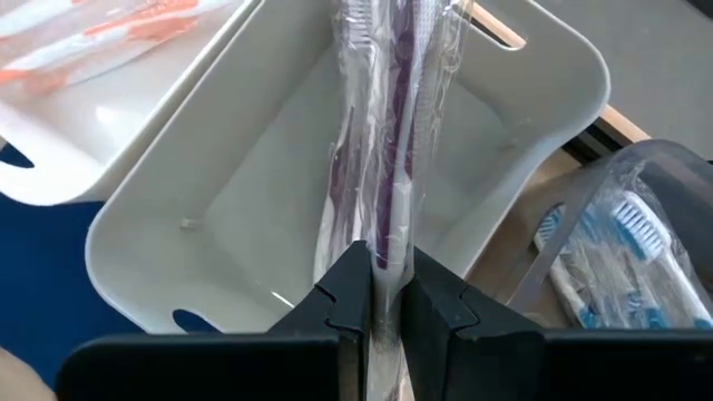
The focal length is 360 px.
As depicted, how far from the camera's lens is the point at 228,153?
0.641ft

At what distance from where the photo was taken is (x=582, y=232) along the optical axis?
18.8 cm

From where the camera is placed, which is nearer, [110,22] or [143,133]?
[143,133]

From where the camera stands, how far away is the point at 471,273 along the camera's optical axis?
0.217 meters

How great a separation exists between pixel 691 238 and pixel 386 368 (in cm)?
15.5

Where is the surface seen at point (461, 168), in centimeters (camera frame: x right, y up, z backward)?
(6.5, 1.7, -22.1)

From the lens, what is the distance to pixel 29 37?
0.607 feet

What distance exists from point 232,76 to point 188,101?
24mm

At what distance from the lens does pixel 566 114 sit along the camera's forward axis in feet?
0.540

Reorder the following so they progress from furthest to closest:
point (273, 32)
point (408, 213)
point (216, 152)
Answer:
1. point (216, 152)
2. point (273, 32)
3. point (408, 213)

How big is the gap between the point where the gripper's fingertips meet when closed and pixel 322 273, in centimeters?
10.3

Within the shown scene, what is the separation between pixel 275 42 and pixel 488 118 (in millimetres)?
132

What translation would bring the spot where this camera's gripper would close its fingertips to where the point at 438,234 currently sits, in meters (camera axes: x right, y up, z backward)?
(0.040, -0.004, -0.108)

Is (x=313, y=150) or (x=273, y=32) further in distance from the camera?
(x=313, y=150)

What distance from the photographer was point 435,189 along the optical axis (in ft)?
0.721

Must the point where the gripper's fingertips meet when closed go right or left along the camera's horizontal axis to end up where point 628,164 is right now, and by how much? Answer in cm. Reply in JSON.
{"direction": "right", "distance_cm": 10.5}

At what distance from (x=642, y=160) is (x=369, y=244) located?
0.131m

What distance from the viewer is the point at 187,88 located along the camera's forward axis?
5.60 inches

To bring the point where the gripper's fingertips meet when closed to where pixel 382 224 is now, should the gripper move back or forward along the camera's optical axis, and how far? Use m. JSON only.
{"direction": "back", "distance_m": 0.020}

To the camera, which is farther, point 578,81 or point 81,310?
point 81,310

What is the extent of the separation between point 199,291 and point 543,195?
196 mm

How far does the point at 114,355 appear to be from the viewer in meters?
0.034

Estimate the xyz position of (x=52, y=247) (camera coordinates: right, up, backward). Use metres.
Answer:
(-0.177, -0.030, -0.211)

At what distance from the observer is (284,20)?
0.535 ft

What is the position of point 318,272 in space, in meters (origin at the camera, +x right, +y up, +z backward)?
(-0.021, -0.043, -0.210)

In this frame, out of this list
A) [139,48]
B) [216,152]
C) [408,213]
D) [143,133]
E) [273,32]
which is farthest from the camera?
[139,48]

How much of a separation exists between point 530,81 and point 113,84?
23.6 centimetres
